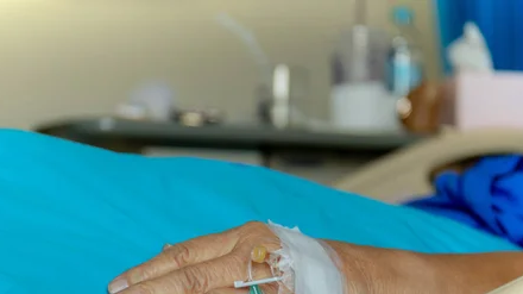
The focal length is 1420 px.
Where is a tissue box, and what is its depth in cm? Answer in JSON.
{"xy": [493, 100], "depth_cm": 252.4}
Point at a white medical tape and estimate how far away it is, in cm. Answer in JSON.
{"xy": [306, 279], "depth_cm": 132.1}
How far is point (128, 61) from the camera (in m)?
2.855
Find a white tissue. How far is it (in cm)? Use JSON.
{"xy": [470, 51], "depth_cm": 251.9}
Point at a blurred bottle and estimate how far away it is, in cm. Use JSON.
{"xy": [404, 55], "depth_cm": 271.3}
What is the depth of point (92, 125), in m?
2.318
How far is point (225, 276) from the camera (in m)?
1.317
